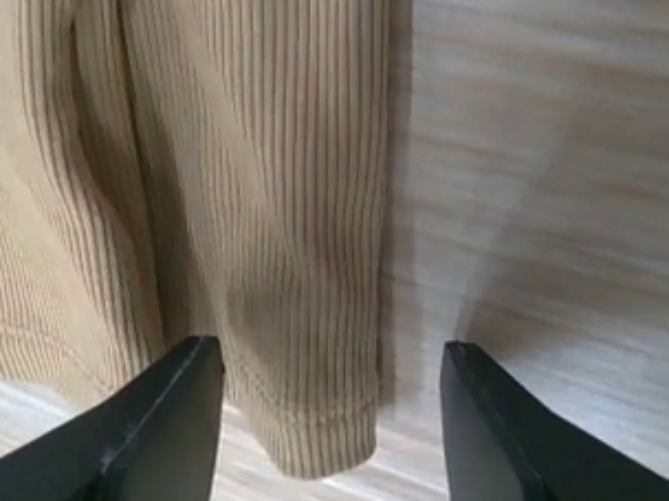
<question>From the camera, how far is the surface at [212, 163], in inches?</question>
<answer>6 in</answer>
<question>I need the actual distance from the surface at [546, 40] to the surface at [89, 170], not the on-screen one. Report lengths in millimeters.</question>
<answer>79 mm</answer>
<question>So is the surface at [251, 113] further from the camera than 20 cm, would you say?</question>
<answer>no</answer>
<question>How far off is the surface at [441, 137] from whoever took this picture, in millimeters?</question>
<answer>131 mm</answer>
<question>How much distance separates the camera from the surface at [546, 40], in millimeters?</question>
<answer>116 mm</answer>
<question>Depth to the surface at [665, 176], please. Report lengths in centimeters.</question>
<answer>12 cm</answer>
